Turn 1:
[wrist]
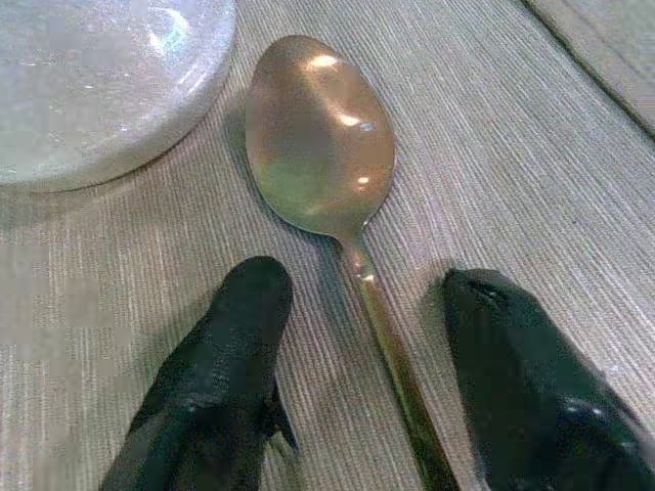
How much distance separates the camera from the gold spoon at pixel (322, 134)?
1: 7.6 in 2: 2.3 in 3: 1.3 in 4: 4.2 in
4
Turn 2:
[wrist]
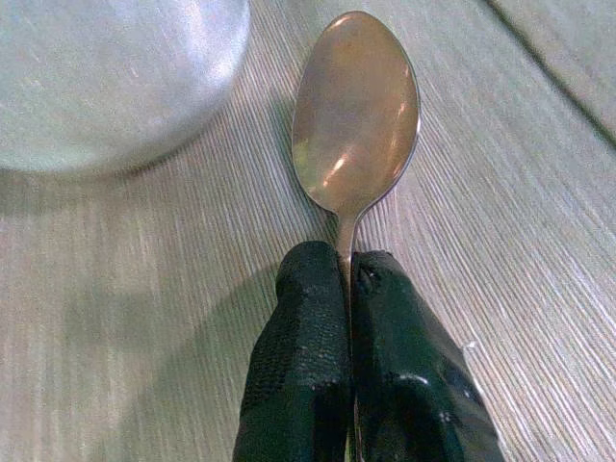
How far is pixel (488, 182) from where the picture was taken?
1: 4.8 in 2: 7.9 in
1
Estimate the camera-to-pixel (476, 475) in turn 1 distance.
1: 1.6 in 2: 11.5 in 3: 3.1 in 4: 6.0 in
3
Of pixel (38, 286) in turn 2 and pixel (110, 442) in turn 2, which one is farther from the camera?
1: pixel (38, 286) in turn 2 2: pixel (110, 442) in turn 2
1
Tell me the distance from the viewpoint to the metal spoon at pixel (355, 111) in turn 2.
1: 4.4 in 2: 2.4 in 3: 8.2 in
1
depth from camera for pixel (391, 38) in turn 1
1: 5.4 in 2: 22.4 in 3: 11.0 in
1
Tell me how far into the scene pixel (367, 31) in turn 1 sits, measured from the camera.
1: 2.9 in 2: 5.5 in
2
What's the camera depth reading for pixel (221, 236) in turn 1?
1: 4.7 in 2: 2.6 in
1
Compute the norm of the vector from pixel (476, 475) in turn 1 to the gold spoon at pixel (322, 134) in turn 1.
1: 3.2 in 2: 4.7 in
1
